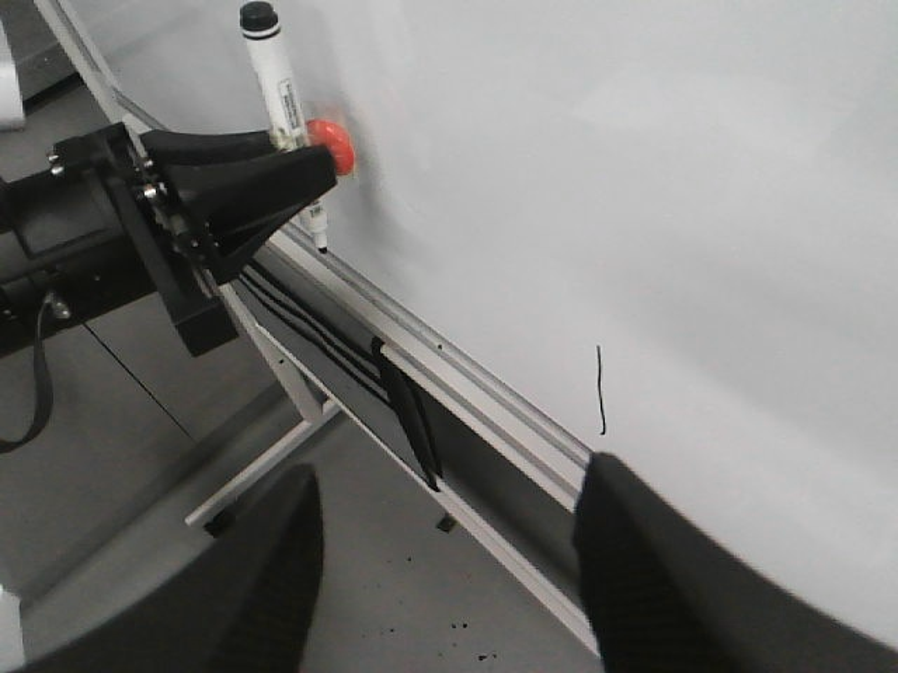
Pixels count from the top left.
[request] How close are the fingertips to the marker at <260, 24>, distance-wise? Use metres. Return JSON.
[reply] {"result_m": 0.215}
